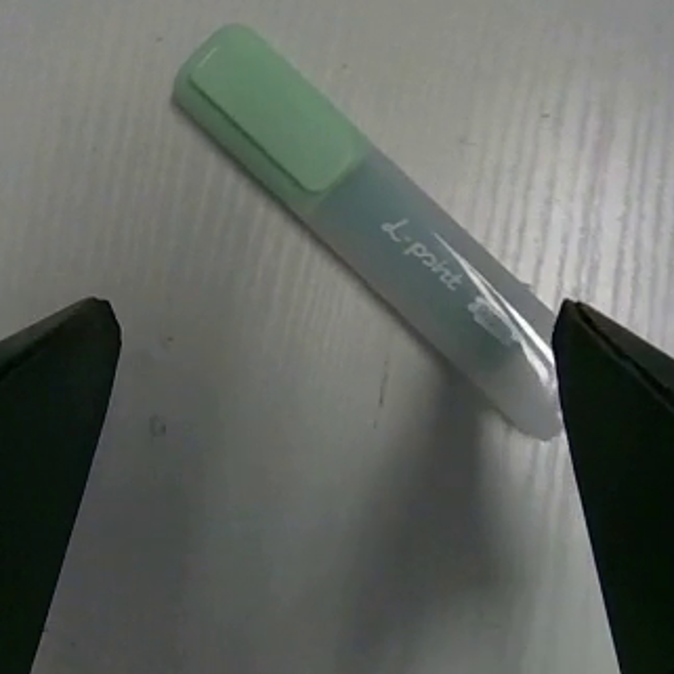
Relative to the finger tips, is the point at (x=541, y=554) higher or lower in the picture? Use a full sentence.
In the picture, the point at (x=541, y=554) appears lower than the finger tips.
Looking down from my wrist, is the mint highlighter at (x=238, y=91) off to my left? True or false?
True.
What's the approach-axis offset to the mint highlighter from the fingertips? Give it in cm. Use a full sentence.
Counting only the direction the gripper points, the mint highlighter is ahead of the jaw tips by 5.8 cm.
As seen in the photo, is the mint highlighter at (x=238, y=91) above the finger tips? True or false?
True.
